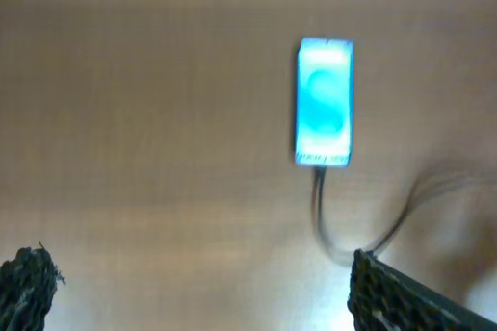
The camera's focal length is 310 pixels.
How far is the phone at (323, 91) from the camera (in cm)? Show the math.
True size ≈ 17.5 cm
Edge pixels: (322, 165), (325, 38)
Size in pixels = sqrt((325 - 322)^2 + (165 - 38)^2) = 127 px
Depth = focal length * true size / size in pixels = 310 * 17.5 / 127 = 42.7 cm
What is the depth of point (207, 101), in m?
0.411
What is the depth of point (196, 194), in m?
0.402
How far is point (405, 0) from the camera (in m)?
0.442
